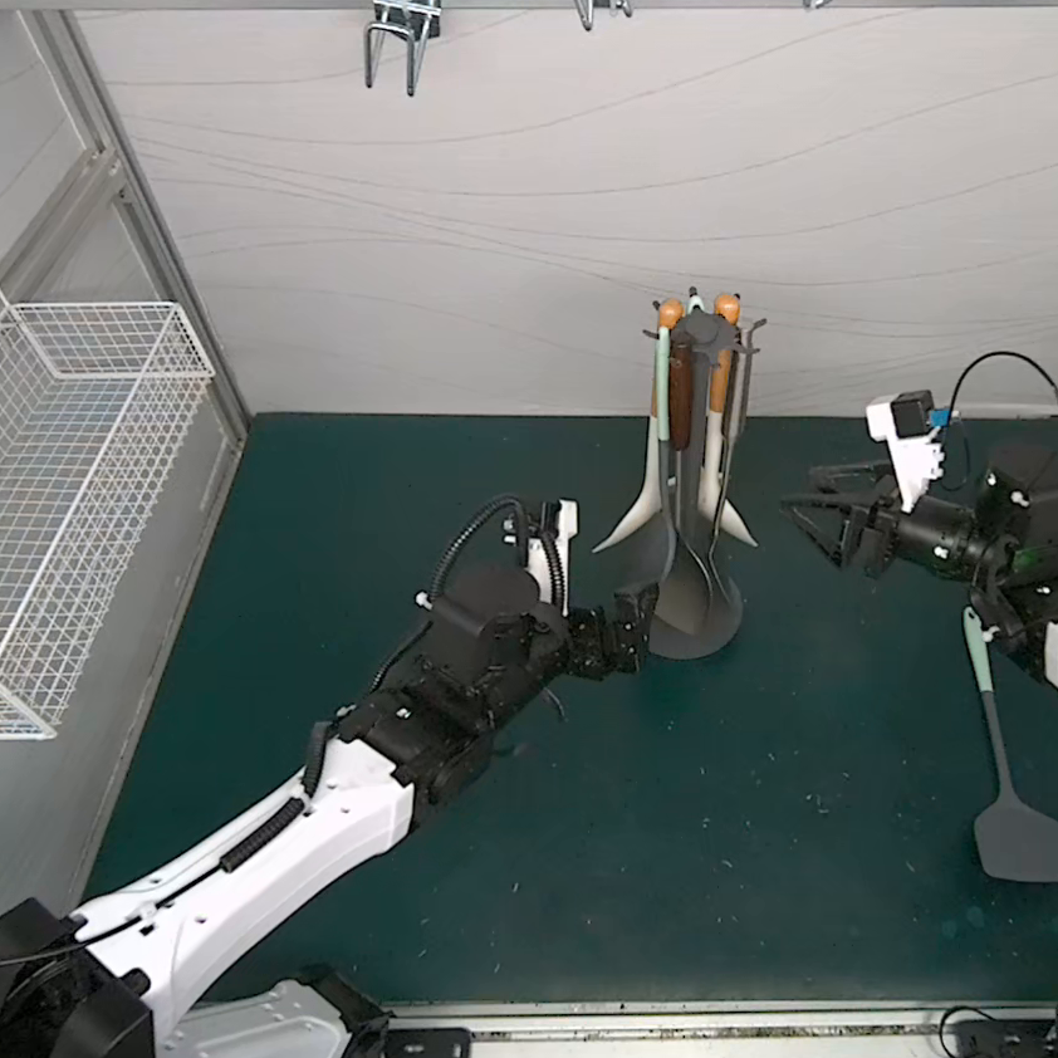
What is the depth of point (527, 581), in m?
0.630
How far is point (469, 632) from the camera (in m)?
0.584
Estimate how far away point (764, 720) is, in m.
0.966
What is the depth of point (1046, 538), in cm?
67.2
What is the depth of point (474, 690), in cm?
60.0
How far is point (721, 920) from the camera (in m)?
0.834
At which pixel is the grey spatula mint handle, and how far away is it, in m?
(1015, 843), 0.853 m
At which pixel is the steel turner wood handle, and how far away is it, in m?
(691, 336), 0.737 m
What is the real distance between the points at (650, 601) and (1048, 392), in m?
0.333
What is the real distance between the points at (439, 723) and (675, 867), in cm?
36.1
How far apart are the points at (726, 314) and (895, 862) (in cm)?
53.4
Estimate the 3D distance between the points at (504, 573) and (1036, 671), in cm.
38.4
